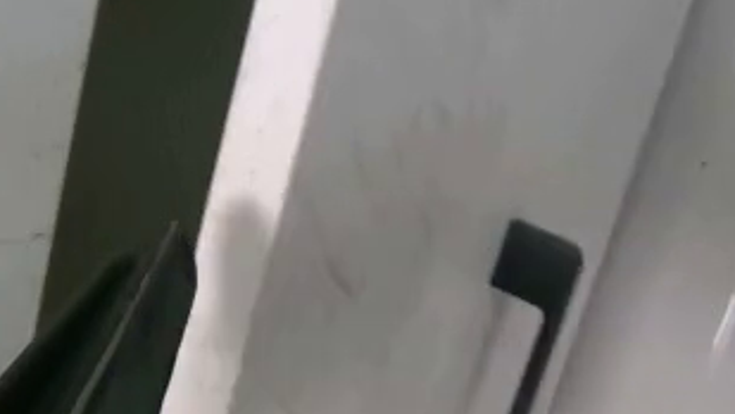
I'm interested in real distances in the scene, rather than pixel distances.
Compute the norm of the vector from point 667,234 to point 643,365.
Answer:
Just about 11.0 cm.
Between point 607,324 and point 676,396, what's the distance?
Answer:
The distance is about 8.1 cm.
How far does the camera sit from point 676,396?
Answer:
Roughly 60.7 cm from the viewpoint.
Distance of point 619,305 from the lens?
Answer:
Point 619,305 sits about 63.8 cm away.
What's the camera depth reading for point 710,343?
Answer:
The depth is 59.7 cm.
